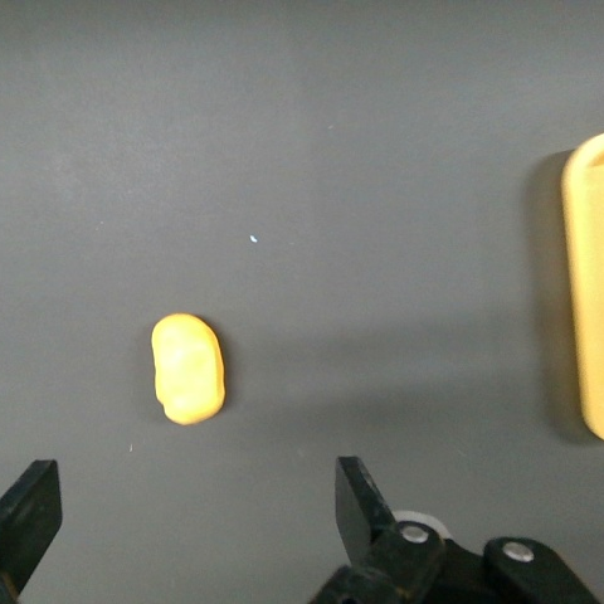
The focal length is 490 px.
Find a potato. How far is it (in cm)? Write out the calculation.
Pixel: (189, 368)
Opposite edges: (185, 314), (193, 424)
Apparent size = sqrt((193 - 185)^2 + (424 - 314)^2) = 110 px
True size ≈ 9.4 cm
Distance = focal length * true size / apparent size = 490 * 9.4 / 110 = 41.9 cm
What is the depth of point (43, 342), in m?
0.45
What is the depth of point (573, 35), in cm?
39.8
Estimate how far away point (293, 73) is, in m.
0.41
